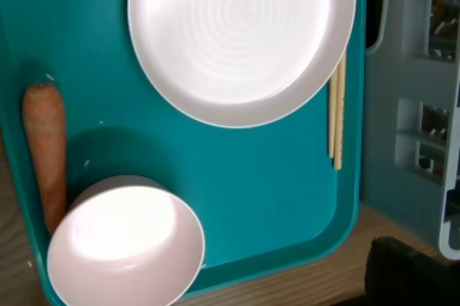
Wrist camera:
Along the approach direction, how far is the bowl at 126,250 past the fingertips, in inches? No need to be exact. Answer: Something like 7 in.
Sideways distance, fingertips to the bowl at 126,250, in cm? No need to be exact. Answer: Just about 5 cm left.
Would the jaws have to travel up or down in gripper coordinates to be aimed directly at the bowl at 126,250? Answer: Go down.
